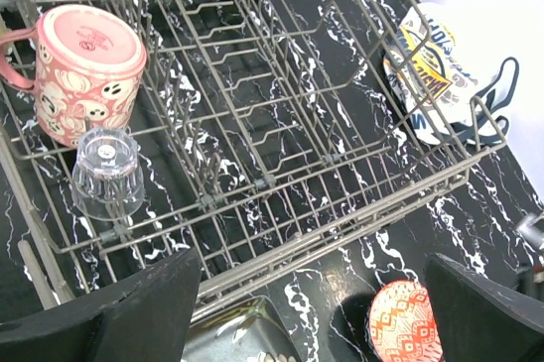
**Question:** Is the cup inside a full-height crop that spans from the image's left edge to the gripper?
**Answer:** Yes

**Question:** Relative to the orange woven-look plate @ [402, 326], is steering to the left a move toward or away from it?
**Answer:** Away from

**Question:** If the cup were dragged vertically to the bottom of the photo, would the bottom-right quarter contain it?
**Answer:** No

